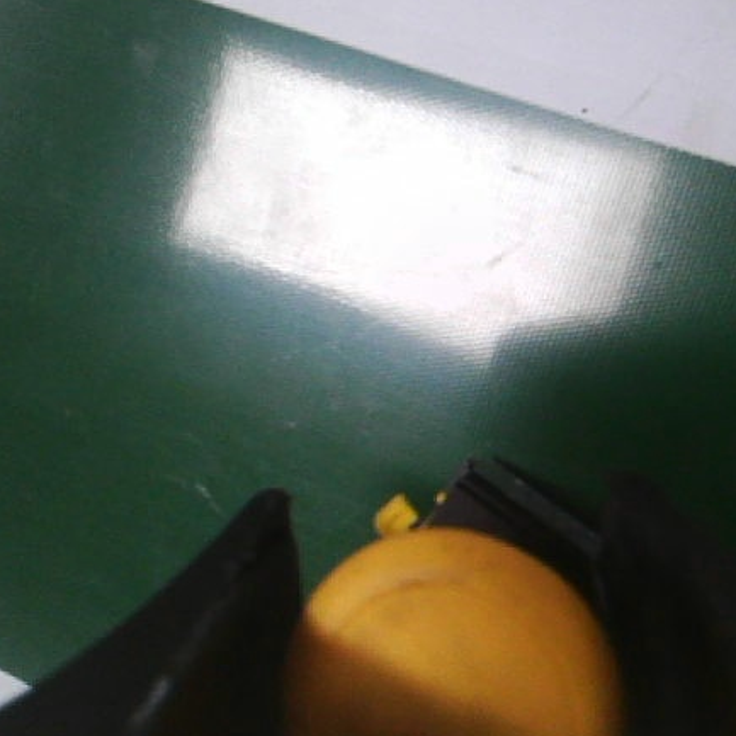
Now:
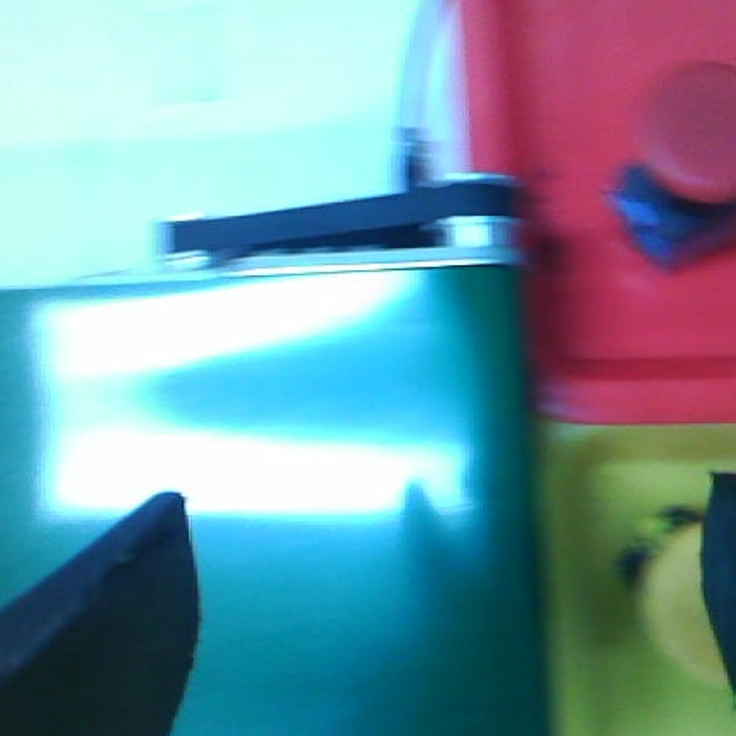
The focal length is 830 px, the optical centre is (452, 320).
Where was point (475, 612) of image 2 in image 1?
out of view
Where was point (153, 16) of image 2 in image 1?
out of view
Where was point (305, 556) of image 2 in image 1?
out of view
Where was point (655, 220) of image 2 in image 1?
out of view
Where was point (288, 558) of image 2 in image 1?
out of view
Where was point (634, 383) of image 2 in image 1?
out of view
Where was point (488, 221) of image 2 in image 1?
out of view
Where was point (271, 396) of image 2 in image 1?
out of view
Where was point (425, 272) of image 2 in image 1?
out of view
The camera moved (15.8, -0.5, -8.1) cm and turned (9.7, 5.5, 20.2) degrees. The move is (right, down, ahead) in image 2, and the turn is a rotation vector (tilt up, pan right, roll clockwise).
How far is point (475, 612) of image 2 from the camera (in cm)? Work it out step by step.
Match in image 1: out of view, so can't triangulate
Depth by eye ≈ 21.5 cm
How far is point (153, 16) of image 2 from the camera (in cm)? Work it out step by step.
Match in image 1: out of view, so can't triangulate
Depth by eye ≈ 33.9 cm
